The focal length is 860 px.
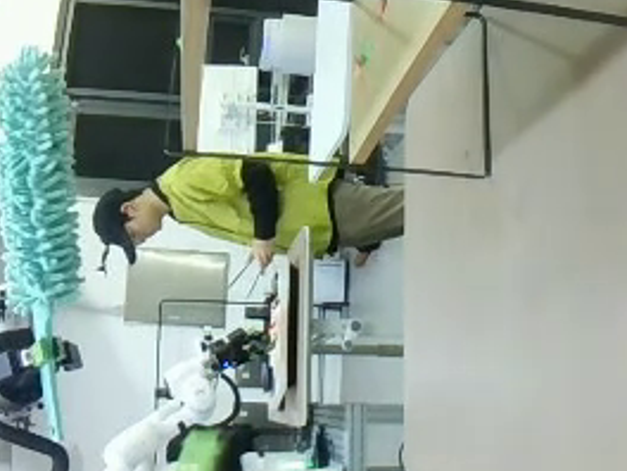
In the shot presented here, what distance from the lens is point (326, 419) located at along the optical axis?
2.66 meters

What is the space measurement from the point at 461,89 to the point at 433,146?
128mm

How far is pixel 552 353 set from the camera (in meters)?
0.75

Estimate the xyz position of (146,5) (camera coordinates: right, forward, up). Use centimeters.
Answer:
(-112.6, 540.9, 148.7)

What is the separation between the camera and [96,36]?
17.719 feet

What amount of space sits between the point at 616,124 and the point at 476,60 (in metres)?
0.40

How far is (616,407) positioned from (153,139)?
17.009 feet

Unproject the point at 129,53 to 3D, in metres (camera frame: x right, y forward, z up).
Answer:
(-1.228, 5.443, 1.176)

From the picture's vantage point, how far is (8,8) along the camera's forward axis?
16.997 feet

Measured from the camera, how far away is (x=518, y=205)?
2.795 ft

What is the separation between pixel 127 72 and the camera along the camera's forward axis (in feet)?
17.89

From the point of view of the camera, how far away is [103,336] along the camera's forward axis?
5458mm

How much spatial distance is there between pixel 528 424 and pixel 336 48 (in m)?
1.62

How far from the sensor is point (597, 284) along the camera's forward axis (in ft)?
2.19

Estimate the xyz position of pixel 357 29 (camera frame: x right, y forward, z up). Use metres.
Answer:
(0.046, 0.931, 0.229)

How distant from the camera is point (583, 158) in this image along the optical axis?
704 millimetres
